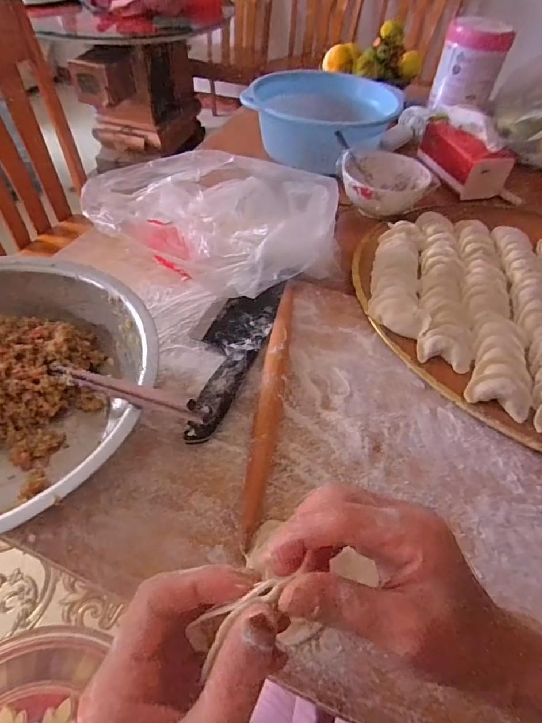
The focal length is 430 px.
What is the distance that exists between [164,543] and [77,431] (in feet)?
0.437

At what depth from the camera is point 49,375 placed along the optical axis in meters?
0.391

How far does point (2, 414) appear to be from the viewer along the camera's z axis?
0.369 m

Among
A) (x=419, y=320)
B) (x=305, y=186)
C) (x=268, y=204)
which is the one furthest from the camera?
(x=268, y=204)

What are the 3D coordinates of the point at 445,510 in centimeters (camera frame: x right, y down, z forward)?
(14.7, 12.5, 36.0)

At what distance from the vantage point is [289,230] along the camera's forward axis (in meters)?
0.464

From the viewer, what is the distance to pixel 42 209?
1.136 meters

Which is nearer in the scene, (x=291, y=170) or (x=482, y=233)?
(x=291, y=170)

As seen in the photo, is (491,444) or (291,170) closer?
(491,444)

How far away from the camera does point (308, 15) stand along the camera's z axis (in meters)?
2.003

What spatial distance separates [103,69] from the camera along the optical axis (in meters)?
1.670

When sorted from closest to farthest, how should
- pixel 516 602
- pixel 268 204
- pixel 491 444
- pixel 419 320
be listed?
1. pixel 516 602
2. pixel 491 444
3. pixel 419 320
4. pixel 268 204

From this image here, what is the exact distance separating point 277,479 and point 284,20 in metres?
2.434

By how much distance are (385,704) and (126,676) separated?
18.8cm

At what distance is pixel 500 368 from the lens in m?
0.435

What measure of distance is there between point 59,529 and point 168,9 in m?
1.858

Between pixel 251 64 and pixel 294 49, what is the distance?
0.850 feet

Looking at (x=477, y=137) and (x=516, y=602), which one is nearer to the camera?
(x=516, y=602)

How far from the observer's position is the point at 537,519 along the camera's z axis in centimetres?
35.8

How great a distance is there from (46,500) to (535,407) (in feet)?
1.412

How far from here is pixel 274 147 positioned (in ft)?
2.625

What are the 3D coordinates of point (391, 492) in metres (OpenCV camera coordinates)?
(0.104, 0.113, 0.369)

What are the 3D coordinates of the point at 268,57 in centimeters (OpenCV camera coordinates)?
(-1.3, -156.3, 220.7)
